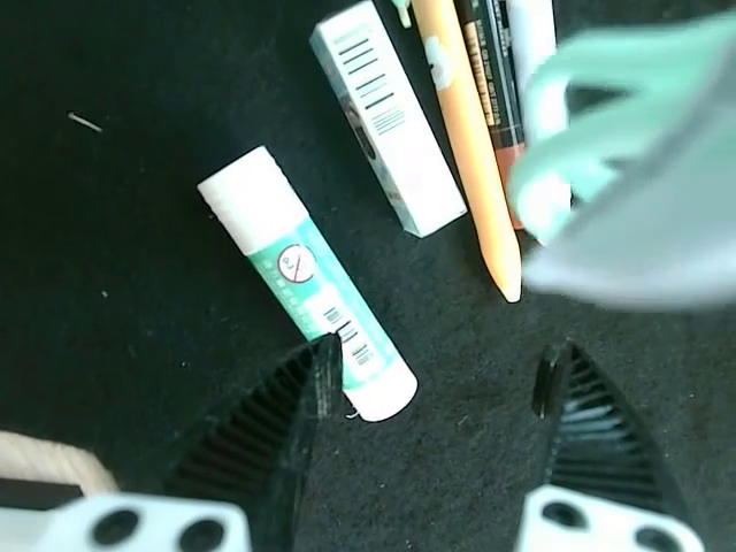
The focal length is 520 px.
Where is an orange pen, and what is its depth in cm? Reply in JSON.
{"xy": [453, 81], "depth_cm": 15.2}
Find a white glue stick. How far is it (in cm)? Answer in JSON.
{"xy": [251, 198], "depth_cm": 14.1}
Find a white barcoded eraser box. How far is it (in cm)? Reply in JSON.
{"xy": [351, 43], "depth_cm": 13.7}
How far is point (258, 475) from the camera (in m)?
0.090
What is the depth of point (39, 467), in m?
0.146
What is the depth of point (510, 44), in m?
0.158
